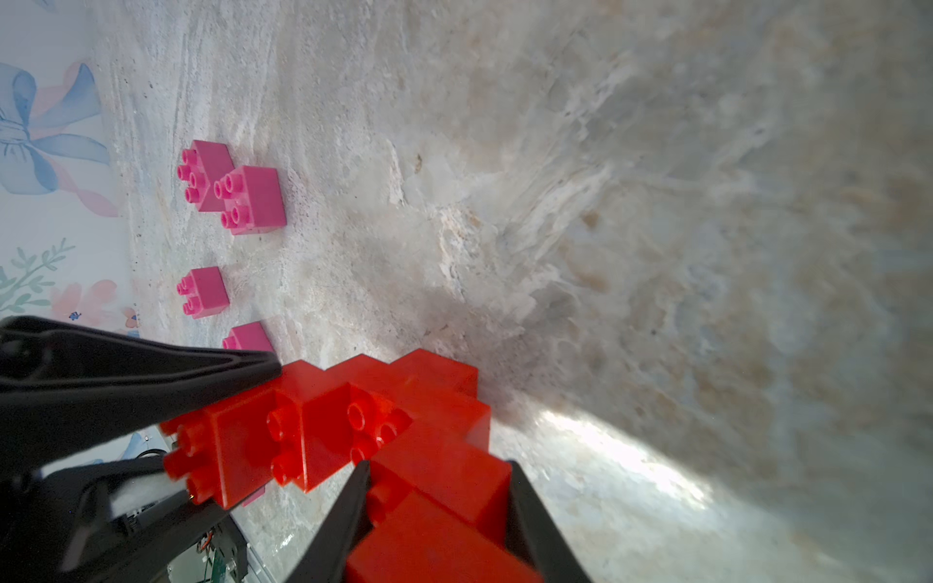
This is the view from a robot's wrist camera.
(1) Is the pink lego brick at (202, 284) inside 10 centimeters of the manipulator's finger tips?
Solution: No.
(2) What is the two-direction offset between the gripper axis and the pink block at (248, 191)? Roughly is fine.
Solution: 11 centimeters left, 5 centimeters up.
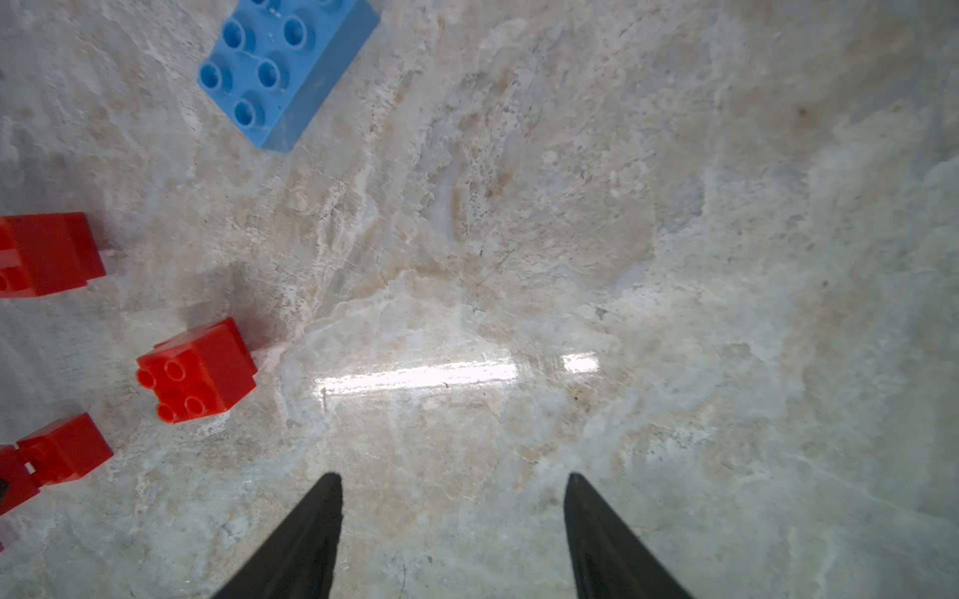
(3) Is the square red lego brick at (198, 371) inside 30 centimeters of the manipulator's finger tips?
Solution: Yes.
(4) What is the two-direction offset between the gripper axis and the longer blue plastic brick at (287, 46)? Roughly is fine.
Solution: 6 centimeters left, 11 centimeters up.
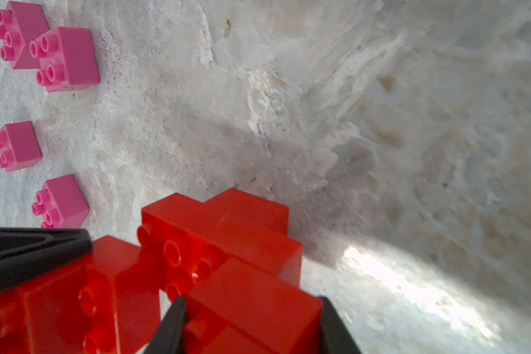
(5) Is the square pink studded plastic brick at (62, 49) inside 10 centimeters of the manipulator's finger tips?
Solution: No.
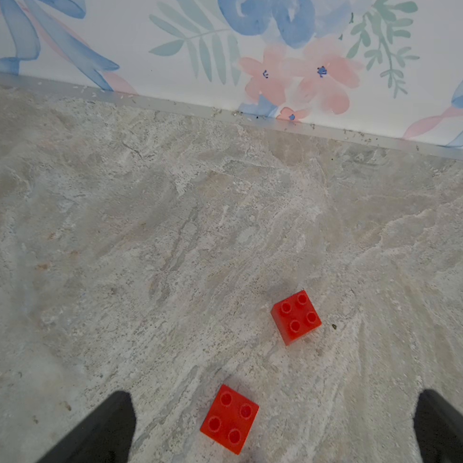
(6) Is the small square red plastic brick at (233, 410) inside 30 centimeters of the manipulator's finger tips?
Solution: Yes.
